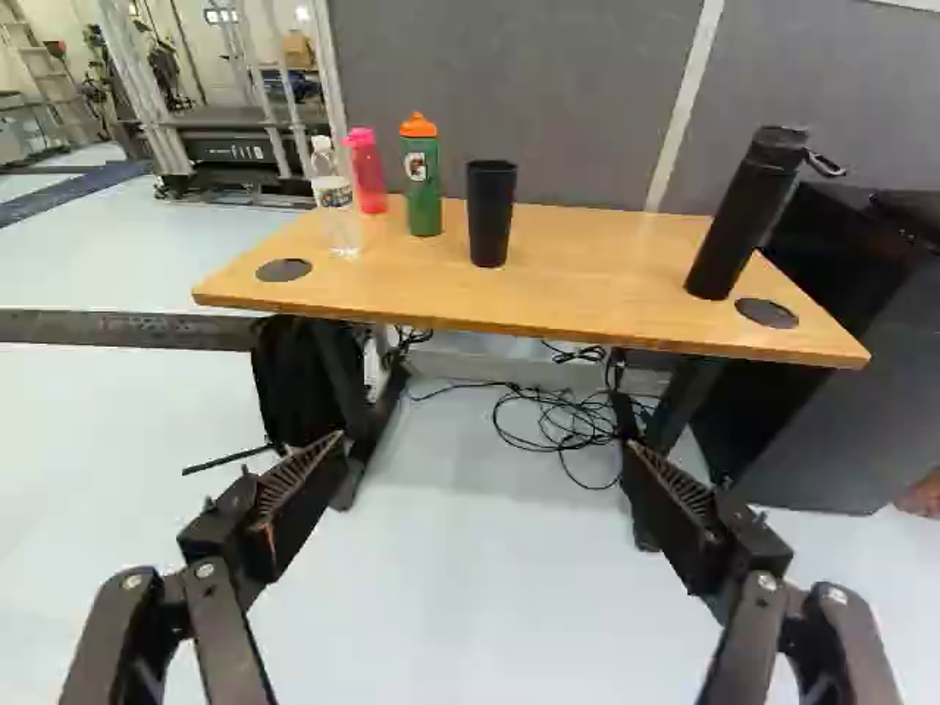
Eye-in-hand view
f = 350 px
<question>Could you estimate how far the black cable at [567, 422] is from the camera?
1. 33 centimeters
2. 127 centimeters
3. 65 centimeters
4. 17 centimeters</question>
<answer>2.</answer>
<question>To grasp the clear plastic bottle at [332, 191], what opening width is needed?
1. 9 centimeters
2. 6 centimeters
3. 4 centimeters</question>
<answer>2.</answer>
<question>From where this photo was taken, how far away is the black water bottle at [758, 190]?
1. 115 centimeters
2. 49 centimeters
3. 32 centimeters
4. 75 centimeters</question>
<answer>2.</answer>
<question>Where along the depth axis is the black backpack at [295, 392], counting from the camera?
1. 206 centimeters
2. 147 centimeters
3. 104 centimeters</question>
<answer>3.</answer>
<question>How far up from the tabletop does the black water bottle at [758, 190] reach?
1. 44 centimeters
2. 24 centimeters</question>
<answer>2.</answer>
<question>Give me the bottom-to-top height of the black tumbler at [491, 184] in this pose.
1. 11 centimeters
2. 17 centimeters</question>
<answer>2.</answer>
